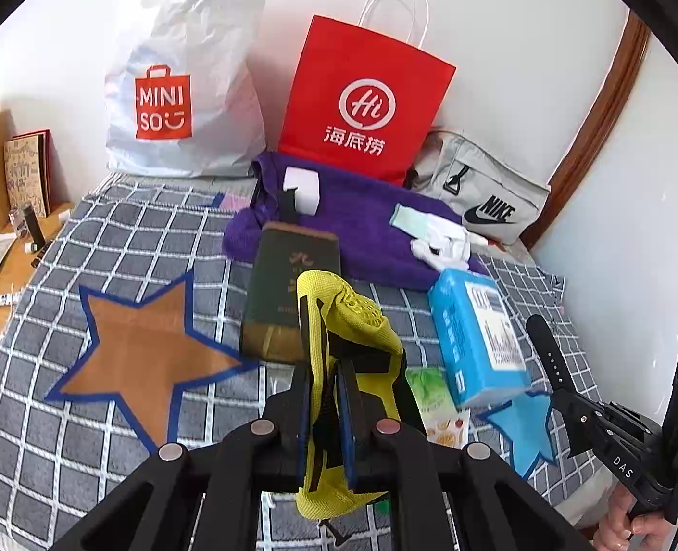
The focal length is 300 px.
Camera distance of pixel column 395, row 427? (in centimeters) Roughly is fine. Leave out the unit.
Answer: 7
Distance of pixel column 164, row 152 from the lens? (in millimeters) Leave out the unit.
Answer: 329
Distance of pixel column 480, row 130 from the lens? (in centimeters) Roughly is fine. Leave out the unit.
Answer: 56
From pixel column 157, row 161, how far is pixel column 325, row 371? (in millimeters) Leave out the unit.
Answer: 402
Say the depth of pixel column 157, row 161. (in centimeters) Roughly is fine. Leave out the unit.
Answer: 34
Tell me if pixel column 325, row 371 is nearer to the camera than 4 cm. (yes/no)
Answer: No.
